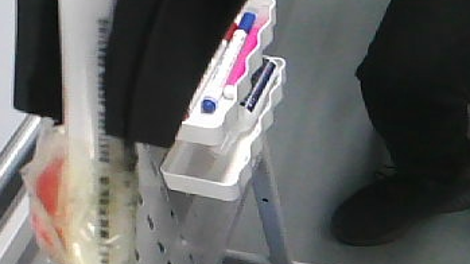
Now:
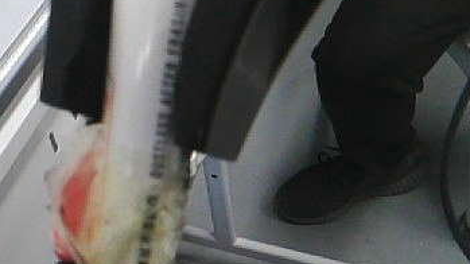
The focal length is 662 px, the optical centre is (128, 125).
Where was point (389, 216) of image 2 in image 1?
[452, 232]
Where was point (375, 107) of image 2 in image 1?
[425, 121]
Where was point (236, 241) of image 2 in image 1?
out of view
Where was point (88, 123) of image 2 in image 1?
moved
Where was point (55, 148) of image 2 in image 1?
hidden
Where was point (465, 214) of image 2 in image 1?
out of view
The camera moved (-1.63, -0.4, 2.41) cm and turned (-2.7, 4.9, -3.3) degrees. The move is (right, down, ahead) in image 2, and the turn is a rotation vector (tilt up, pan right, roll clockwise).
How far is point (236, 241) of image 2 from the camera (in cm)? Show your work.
Same point in image 1: out of view, so can't triangulate
Depth by eye ≈ 119.1 cm
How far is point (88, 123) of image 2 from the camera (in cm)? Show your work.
Same point in image 1: it moved, so can't triangulate
Depth by eye ≈ 10.0 cm
